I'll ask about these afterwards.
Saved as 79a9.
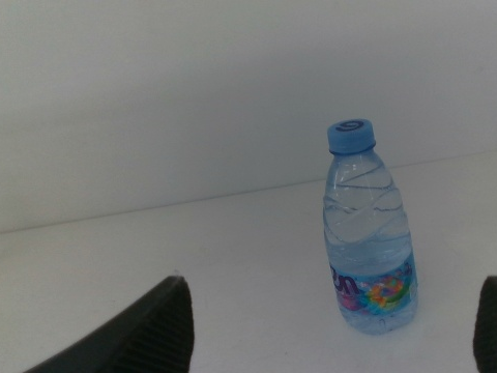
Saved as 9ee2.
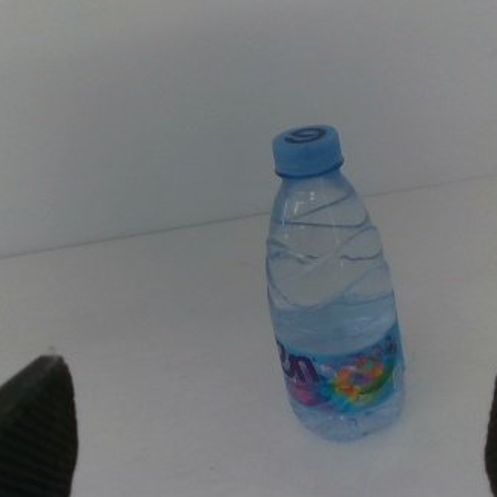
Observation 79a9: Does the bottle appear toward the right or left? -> right
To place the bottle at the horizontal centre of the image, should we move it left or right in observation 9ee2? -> left
